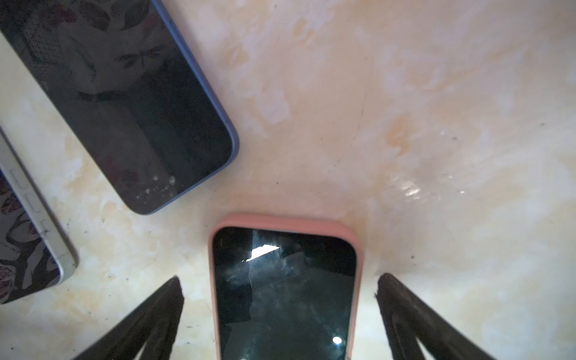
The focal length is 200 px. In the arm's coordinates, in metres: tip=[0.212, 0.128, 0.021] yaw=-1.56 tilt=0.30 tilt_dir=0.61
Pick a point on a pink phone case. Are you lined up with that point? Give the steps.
Pink phone case: at (280, 220)
Going straight down, the gripper lands at: (283, 280)
Error right in the picture ≈ -0.004 m
Error up in the picture ≈ 0.027 m
Picture right, in the arm's axes = (cos(yaw), sin(yaw)) = (cos(-1.56), sin(-1.56)) = (0.011, -1.000)
Picture up, in the arm's axes = (-sin(yaw), cos(yaw)) = (1.000, 0.011)
Move = error right × picture right + error up × picture up = -0.004 × (0.011, -1.000) + 0.027 × (1.000, 0.011) = (0.027, 0.004) m
New position = tip + move = (0.212, 0.128) + (0.027, 0.004) = (0.239, 0.132) m
Distance to move = √(0.027² + 0.004²) = 0.027 m
Lined up (within 0.02 m)? 0.027 ≥ 0.02, so no
